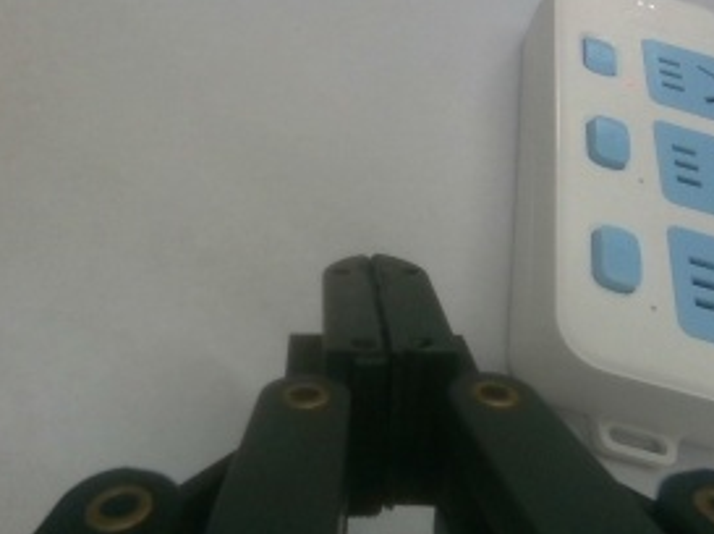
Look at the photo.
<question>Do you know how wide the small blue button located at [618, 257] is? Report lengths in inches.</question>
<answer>0.5 in</answer>
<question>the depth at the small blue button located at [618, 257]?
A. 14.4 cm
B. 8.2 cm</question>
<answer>A</answer>
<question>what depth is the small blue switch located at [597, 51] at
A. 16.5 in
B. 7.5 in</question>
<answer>B</answer>
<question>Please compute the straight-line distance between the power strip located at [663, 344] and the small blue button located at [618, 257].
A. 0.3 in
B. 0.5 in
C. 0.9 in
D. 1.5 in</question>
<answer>C</answer>
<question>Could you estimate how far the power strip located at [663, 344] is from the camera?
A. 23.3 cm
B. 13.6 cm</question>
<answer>B</answer>
